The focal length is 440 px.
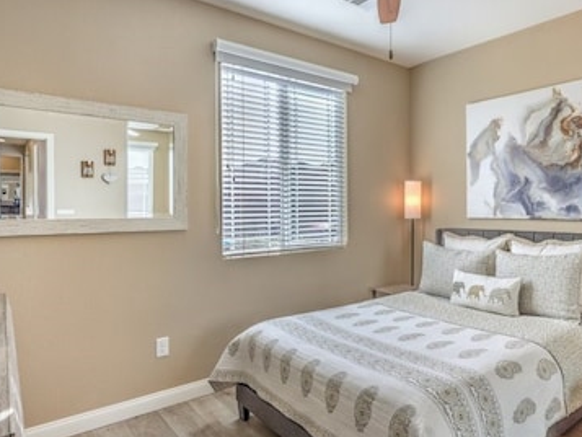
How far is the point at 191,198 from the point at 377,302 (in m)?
1.50

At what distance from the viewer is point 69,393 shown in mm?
2782

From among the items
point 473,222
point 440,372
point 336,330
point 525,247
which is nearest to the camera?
point 440,372

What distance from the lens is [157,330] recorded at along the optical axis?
305 cm

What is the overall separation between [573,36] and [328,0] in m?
1.82

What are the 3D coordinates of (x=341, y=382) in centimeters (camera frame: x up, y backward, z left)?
(-72, -193, -24)

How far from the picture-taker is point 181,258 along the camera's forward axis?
3.13 metres

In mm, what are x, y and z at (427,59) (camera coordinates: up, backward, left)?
(1555, -4098, -1355)

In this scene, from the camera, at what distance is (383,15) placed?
2421 mm

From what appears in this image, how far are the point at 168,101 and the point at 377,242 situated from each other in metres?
2.19

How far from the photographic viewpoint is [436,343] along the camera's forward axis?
2.22 m

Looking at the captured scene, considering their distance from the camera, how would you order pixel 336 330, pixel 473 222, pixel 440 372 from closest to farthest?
pixel 440 372 → pixel 336 330 → pixel 473 222

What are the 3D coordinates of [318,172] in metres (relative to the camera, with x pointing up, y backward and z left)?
(0.40, -3.78, -0.27)

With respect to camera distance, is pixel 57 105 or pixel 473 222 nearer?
pixel 57 105

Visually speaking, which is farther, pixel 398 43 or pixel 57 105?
pixel 398 43

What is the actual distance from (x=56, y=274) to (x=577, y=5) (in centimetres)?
382

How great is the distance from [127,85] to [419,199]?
2.64 meters

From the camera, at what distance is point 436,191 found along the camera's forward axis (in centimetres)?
409

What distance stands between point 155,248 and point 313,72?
1856mm

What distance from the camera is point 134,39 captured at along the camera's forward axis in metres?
2.95

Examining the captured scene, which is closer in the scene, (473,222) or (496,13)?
(496,13)

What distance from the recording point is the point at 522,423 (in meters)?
1.84

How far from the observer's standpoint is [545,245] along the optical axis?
9.41 feet
